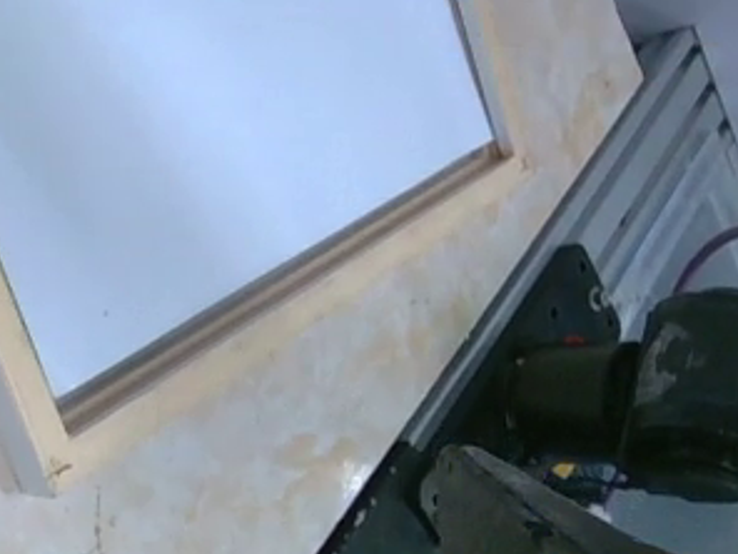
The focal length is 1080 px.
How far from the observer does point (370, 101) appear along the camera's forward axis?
0.53m

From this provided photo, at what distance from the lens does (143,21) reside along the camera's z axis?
42.9cm

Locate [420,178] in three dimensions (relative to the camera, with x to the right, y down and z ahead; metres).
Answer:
(0.022, -0.048, 0.559)

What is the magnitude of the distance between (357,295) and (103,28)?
6.99 inches

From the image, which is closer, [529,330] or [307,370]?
[307,370]

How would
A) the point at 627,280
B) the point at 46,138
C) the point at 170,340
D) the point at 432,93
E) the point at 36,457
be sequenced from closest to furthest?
the point at 36,457
the point at 46,138
the point at 170,340
the point at 432,93
the point at 627,280

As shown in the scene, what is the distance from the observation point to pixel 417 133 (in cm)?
56.0

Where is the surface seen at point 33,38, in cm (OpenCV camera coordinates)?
(-12.4, -8.9, 38.8)

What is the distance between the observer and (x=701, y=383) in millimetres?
497

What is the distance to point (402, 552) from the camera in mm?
526

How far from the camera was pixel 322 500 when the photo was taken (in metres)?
0.49

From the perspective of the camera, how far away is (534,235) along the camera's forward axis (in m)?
0.64

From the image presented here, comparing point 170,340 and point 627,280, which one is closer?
point 170,340

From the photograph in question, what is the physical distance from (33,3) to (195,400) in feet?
0.53

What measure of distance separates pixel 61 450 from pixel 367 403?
18.7cm

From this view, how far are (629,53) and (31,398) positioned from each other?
0.49 m

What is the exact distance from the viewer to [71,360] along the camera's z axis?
0.38m

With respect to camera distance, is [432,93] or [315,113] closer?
[315,113]

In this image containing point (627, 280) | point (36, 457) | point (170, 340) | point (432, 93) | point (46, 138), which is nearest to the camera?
point (36, 457)

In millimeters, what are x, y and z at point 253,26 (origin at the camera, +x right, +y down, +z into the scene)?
(-52, -109, 476)

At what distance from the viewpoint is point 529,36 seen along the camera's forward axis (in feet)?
2.11

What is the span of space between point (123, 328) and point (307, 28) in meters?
0.17

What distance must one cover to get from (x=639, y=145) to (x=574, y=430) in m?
0.24
